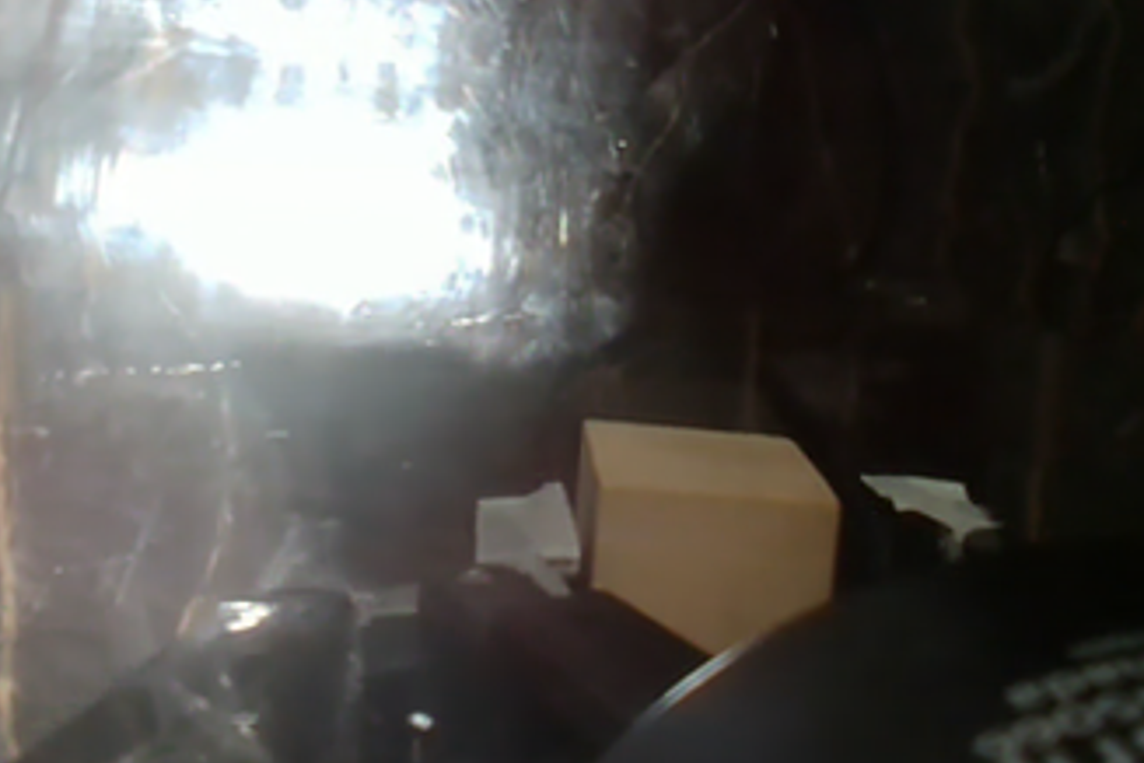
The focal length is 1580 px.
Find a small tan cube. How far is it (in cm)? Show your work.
Pixel: (704, 502)
Endpoints: (582, 530), (833, 552)
Span in the image = sqrt((833 - 582)^2 + (552 - 530)^2) = 252 px
Physical span: about 3.0 cm
Depth = focal length * physical span / span in the image = 1580 * 3.0 / 252 = 18.8 cm
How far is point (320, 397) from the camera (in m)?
0.225
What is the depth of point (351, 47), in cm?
22.0
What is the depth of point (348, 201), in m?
0.222
